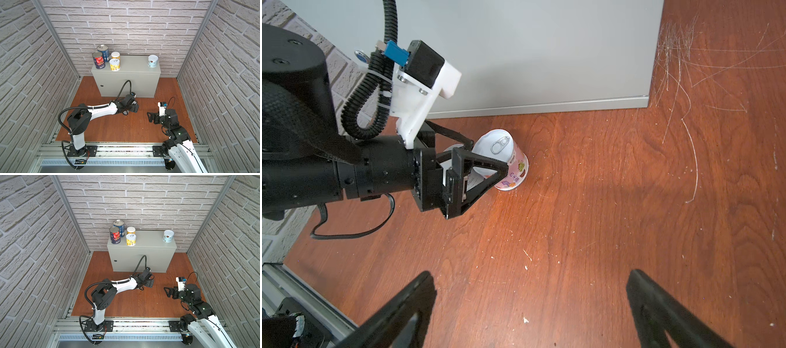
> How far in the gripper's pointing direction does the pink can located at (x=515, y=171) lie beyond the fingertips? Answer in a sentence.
In the gripper's forward direction, the gap from the tips to the pink can located at (x=515, y=171) measures 211 mm.
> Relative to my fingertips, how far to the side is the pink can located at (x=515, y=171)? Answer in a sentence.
Measured sideways from the fingers, the position of the pink can located at (x=515, y=171) is 18 mm left.
